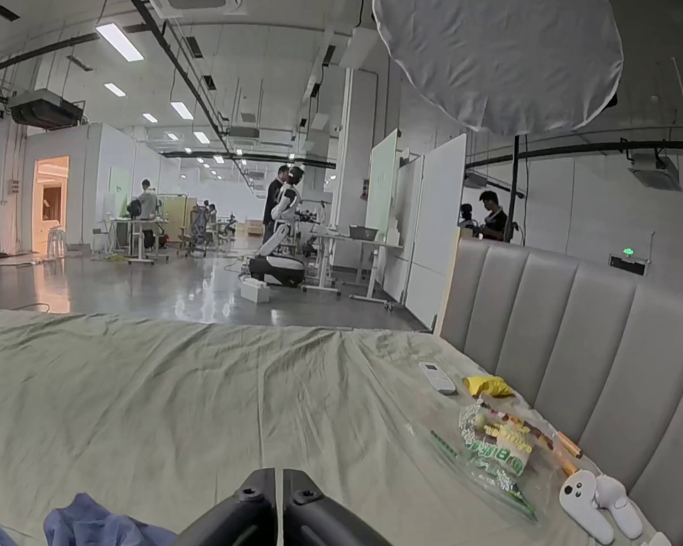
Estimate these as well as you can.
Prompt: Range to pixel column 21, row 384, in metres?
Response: Its depth is about 0.360 m.

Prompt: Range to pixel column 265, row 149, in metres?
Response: Its depth is about 7.189 m.

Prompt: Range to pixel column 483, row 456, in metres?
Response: Its depth is about 0.407 m.

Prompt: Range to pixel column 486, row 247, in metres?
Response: Its depth is about 0.908 m.

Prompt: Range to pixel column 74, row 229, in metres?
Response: Its depth is about 5.130 m.

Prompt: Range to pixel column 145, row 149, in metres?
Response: Its depth is about 6.172 m.

